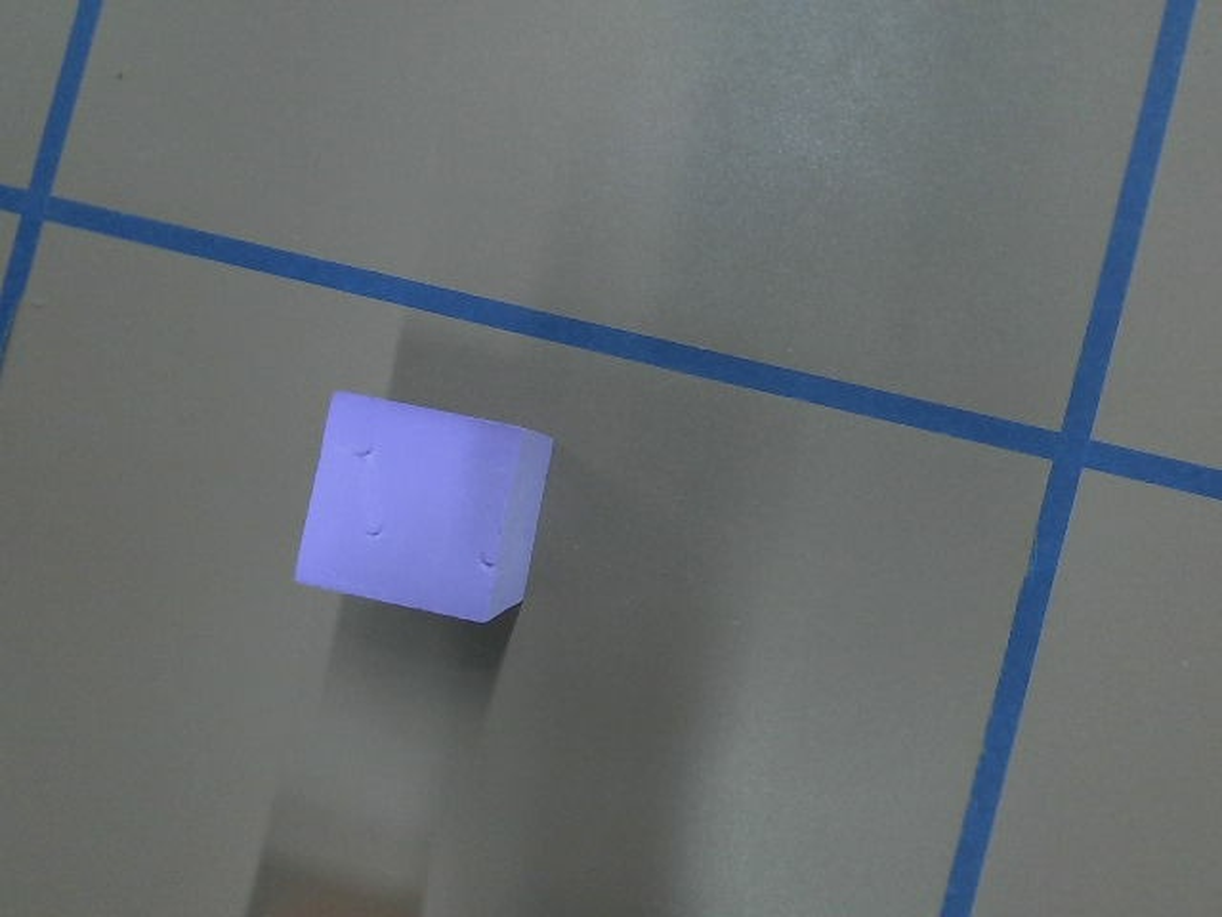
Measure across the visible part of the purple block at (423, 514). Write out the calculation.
Physical size: about 5.9 cm
Opposite edges: (405, 604), (444, 414)
Size in pixels = sqrt((444 - 405)^2 + (604 - 414)^2) = 194 px
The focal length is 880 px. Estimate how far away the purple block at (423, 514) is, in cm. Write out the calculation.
Depth = focal length * physical size / size in pixels = 880 * 5.9 / 194 = 26.8 cm
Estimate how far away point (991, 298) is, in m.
0.31
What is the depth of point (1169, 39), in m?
0.31
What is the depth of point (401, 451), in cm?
26.8
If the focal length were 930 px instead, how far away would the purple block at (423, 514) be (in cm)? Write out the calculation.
Depth = focal length * physical size / size in pixels = 930 * 5.9 / 194 = 28.3 cm
